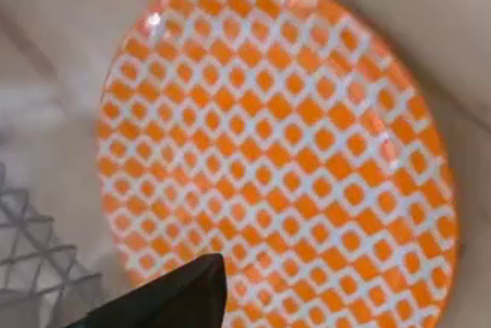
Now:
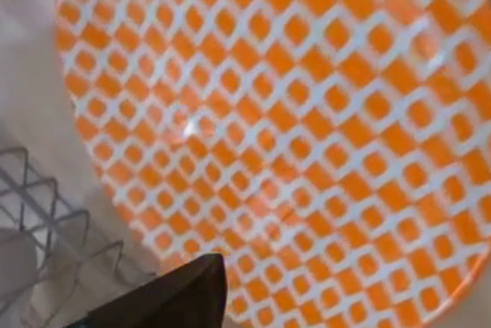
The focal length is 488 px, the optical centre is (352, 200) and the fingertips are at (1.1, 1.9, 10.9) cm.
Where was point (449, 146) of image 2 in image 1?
[408, 227]
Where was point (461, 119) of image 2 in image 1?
[417, 207]
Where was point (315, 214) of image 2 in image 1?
[300, 282]
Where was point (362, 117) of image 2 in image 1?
[341, 203]
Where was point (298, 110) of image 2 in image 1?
[291, 195]
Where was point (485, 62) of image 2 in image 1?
[432, 165]
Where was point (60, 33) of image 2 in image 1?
[101, 126]
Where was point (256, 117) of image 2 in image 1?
[256, 200]
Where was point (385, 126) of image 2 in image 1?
[359, 211]
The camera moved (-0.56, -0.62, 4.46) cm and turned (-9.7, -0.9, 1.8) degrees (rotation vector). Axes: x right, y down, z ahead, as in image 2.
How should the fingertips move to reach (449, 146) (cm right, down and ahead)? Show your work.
In image 1: (408, 227)
Lens distortion: small
Without the rotation = (408, 227) rotated by (9.7, 0.9, -1.8) degrees = (416, 142)
Disparity in x = 416 − 449 = -33 px
Pixels from centre = 416 − 352 = 64 px
Depth = (focal length × move right − pixels from centre × move ahead) / disparity = (488 × (-0.56) − 64 × 4.46) / (-33) = (-273.28 − 285.44) / (-33) = -558.72 / (-33) = 16.9 cm
Right of the camera = (x − centre x) × depth / focal length = (449 − 352) × 16.9 / 488 = 3.4 cm
Down from the camera = (y − centre y) × depth / focal length = (146 − 200) × 16.9 / 488 = -1.9 cm
Offset = (right, down, depth) − fingertips = (3.4, -1.9, 16.9) − (1.1, 1.9, 10.9) = (2.3, -3.8, 6.0) cm
Would closing now pinch that exact spot? no
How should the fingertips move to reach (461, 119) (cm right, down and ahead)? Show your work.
In image 1: (417, 207)
Lens distortion: small
Without the rotation = (417, 207) rotated by (9.7, 0.9, -1.8) degrees = (425, 121)
Disparity in x = 425 − 461 = -36 px
Pixels from centre = 425 − 352 = 73 px
Depth = (focal length × move right − pixels from centre × move ahead) / disparity = (488 × (-0.56) − 73 × 4.46) / (-36) = (-273.28 − 325.58) / (-36) = -598.86 / (-36) = 16.6 cm
Right of the camera = (x − centre x) × depth / focal length = (461 − 352) × 16.6 / 488 = 3.7 cm
Down from the camera = (y − centre y) × depth / focal length = (119 − 200) × 16.6 / 488 = -2.8 cm
Offset = (right, down, depth) − fingertips = (3.7, -2.8, 16.6) − (1.1, 1.9, 10.9) = (2.6, -4.7, 5.7) cm
Would closing now pinch that exact spot? no
